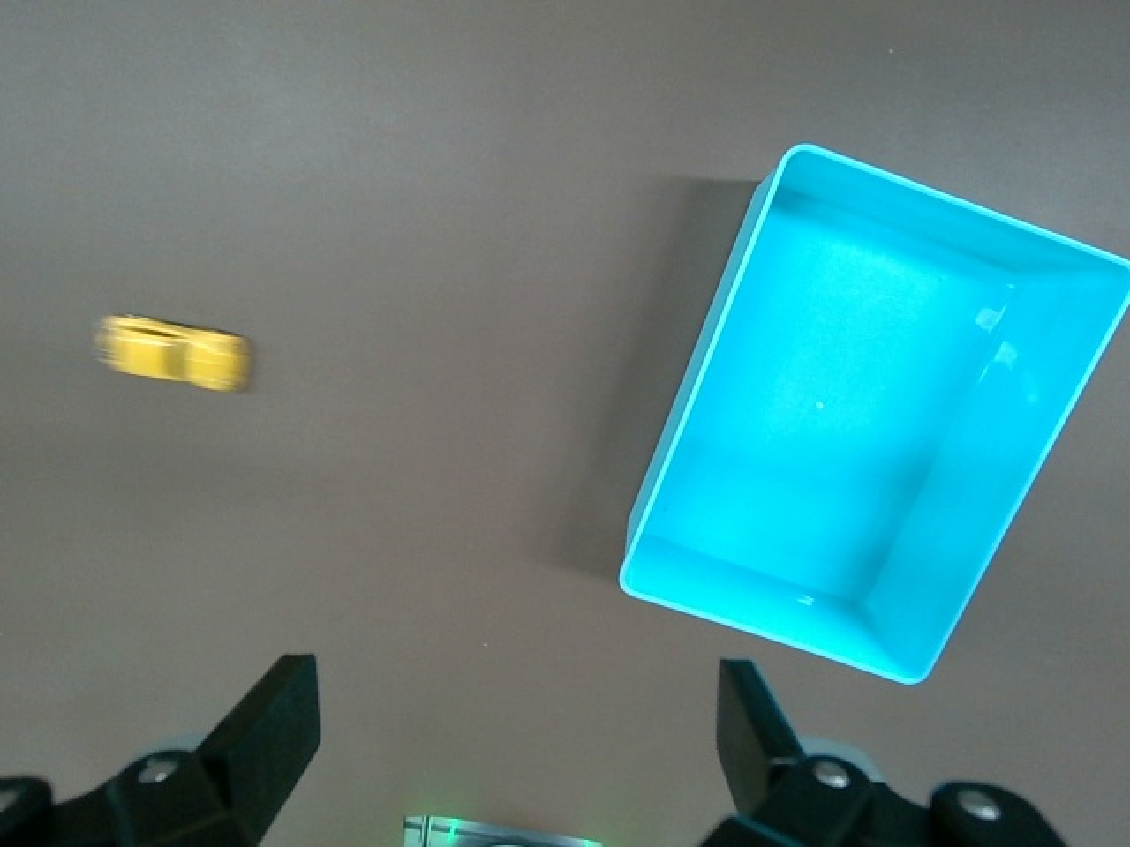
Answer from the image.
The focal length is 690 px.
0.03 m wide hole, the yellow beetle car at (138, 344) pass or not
Nope.
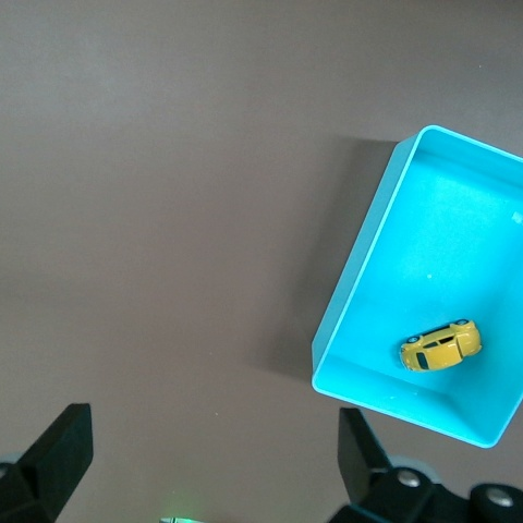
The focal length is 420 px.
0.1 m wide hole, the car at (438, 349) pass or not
Yep.
